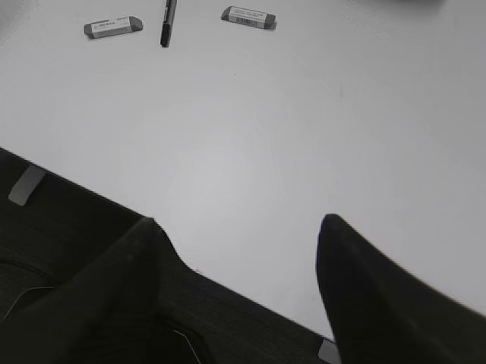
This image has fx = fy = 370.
**Question:** distance left right from fingers to the pen seen at [164, 43], in millimeters? Number only. Use signs: + is right.
**Answer:** -81

**Question:** Would moving the gripper 200 millimeters in its pointing direction leave it still before the pen seen at [164, 43]?
**Answer:** Yes

**Question:** How far are the gripper fingertips from the eraser seen at [240, 15], in millimeters? Number only.
**Answer:** 376

**Question:** Which way, up or down in its own camera frame, should the end effector shift to point directly at the pen seen at [164, 43]?
**Answer:** up

